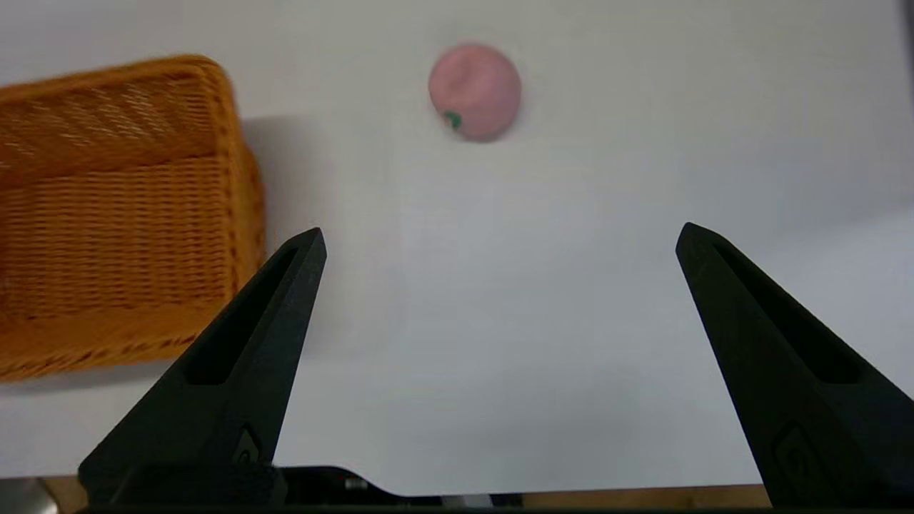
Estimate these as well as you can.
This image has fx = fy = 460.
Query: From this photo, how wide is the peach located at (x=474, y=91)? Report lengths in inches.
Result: 2.9
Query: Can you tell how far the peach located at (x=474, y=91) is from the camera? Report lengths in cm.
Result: 32.8
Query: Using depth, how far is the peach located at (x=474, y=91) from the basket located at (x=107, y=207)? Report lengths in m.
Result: 0.319
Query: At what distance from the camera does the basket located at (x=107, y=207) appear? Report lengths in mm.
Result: 382
